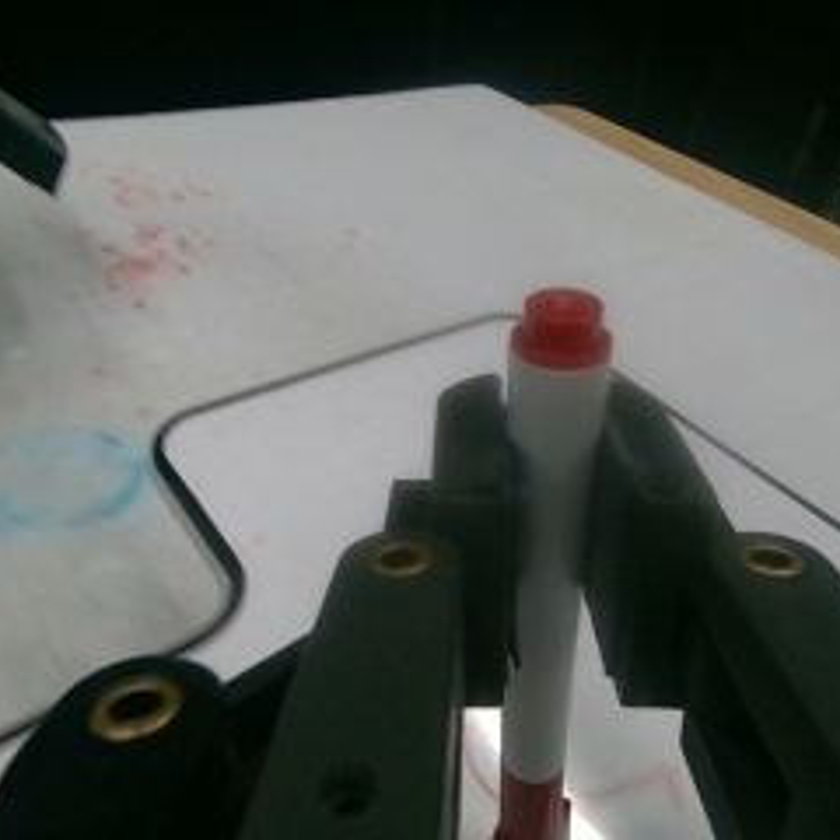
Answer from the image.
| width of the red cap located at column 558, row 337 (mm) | 10 |
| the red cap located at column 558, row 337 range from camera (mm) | 84 |
